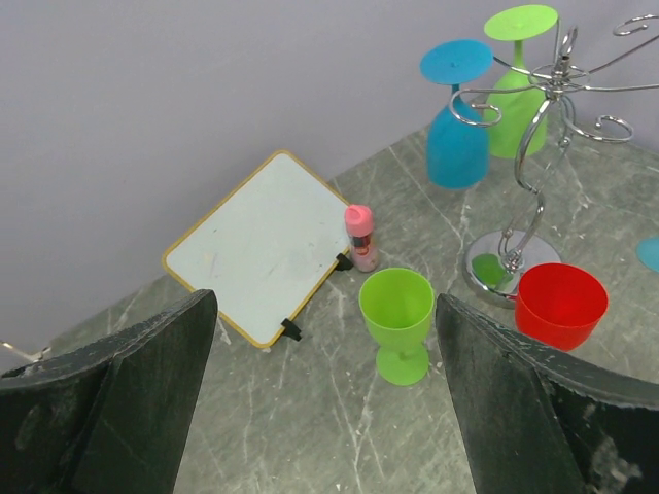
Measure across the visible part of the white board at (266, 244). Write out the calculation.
True size: about 20.7 cm
Endpoints: (219, 204), (316, 287)
Size in the image = sqrt((316 - 219)^2 + (287 - 204)^2) = 128 px
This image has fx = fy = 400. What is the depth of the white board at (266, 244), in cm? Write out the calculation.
Distance = focal length * true size / size in the image = 400 * 20.7 / 128 = 64.7 cm
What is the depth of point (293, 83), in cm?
69.1
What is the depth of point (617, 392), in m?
0.063
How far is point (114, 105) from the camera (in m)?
0.562
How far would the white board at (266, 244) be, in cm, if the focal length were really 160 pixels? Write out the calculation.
Distance = focal length * true size / size in the image = 160 * 20.7 / 128 = 25.9 cm
